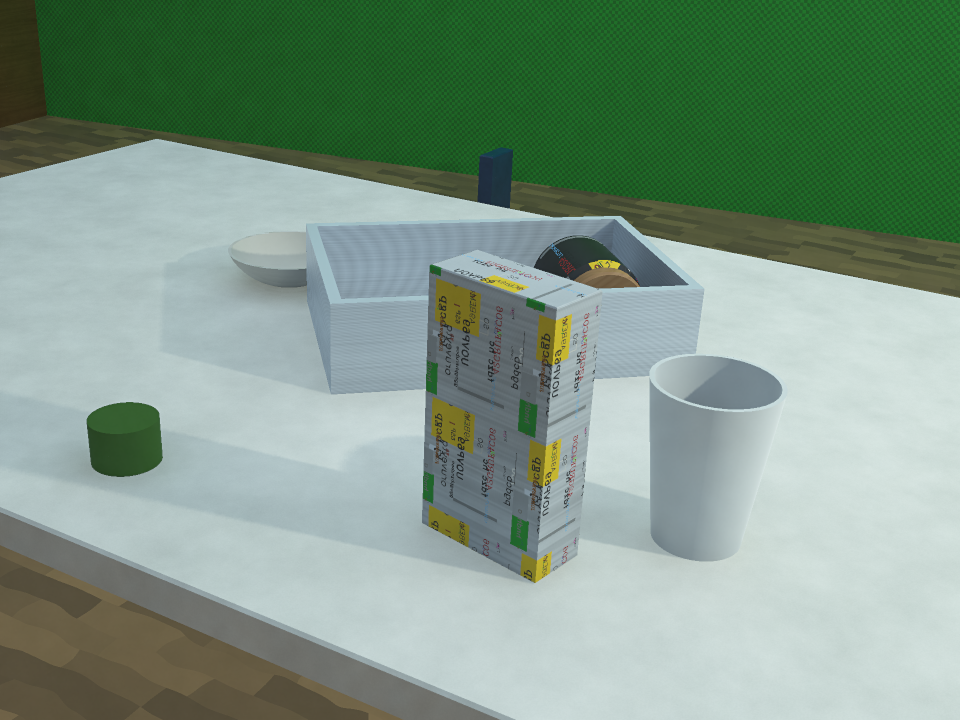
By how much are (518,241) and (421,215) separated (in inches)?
10.93

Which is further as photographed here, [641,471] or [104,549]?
[641,471]

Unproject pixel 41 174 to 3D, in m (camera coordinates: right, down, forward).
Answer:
(-0.542, -0.229, 1.398)

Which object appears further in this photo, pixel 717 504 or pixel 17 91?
pixel 17 91

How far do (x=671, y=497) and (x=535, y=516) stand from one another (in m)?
0.09

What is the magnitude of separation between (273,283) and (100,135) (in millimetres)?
3740

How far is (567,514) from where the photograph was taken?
660 mm

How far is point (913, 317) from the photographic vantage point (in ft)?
3.55

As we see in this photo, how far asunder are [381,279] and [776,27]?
2.95m

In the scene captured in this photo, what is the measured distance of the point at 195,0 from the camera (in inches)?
169.60

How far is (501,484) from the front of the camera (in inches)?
25.63

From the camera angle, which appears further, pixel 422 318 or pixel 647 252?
pixel 647 252

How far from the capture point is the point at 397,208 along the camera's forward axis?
1335mm

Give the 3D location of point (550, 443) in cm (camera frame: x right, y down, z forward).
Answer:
(3.9, 4.6, 62.2)

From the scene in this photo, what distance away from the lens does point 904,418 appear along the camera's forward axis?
0.88m

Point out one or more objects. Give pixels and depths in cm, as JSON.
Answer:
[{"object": "cup", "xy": [708, 450], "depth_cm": 64.5}, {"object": "cap", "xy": [124, 439], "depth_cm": 73.4}]

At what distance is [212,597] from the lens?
24.88 inches

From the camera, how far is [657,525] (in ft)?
2.28
